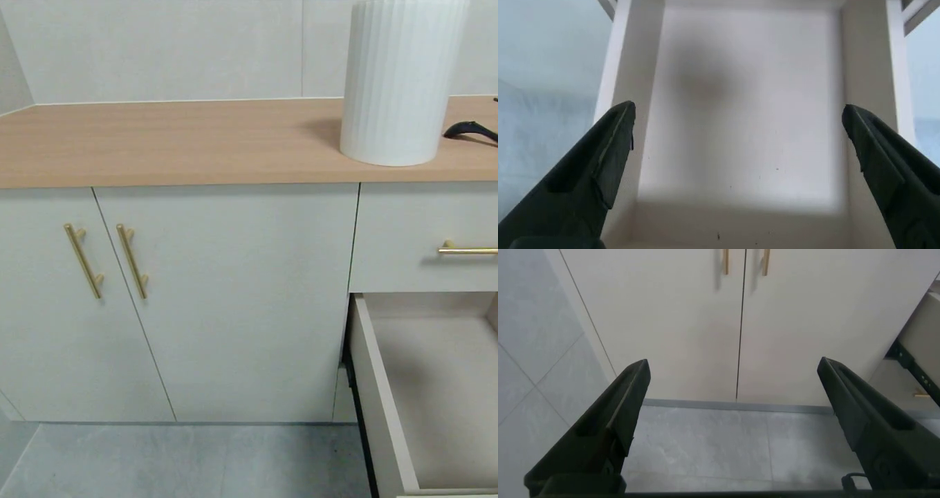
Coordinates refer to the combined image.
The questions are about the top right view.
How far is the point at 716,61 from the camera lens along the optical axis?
45.3 cm

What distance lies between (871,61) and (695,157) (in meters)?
0.288

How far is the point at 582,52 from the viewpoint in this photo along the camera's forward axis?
0.481 metres

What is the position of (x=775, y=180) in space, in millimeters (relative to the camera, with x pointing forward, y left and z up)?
(433, -88, -88)

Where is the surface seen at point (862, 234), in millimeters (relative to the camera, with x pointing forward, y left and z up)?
(367, -193, -147)

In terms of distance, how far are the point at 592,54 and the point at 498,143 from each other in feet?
1.995

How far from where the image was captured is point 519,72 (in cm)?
59.9

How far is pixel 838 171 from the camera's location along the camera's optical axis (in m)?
0.426

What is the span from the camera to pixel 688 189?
1.436ft

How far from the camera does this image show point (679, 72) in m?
0.461

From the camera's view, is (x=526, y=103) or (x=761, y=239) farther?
(x=526, y=103)

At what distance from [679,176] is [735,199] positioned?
0.314ft

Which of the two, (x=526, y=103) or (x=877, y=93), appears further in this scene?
(x=526, y=103)

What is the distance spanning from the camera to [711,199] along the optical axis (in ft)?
1.419

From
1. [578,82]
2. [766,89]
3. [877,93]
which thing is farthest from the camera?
[578,82]

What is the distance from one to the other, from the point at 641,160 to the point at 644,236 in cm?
11.8

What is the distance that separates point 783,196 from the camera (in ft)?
1.398
